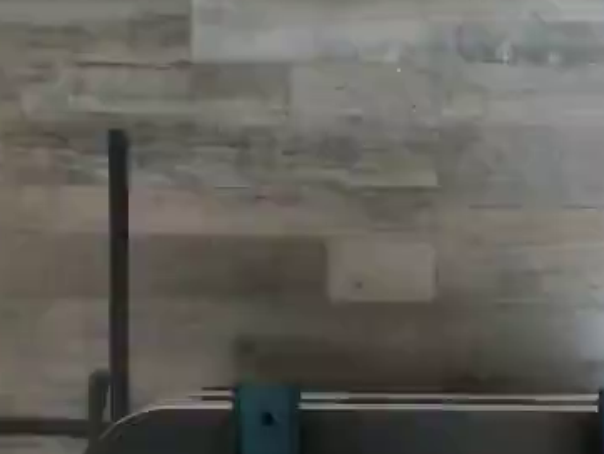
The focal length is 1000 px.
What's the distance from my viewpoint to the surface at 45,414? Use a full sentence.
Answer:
Looking through the camera, the surface at 45,414 is about 1.004 meters away.
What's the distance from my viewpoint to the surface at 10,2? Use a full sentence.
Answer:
Looking through the camera, the surface at 10,2 is about 1.026 meters away.
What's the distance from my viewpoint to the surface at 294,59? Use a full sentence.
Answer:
Looking through the camera, the surface at 294,59 is about 1.005 meters away.
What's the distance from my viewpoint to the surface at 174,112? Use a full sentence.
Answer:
Looking through the camera, the surface at 174,112 is about 1.010 meters away.
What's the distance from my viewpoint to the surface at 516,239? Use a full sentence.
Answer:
Looking through the camera, the surface at 516,239 is about 0.979 meters away.
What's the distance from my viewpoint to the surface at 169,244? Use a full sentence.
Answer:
Looking through the camera, the surface at 169,244 is about 1.005 meters away.
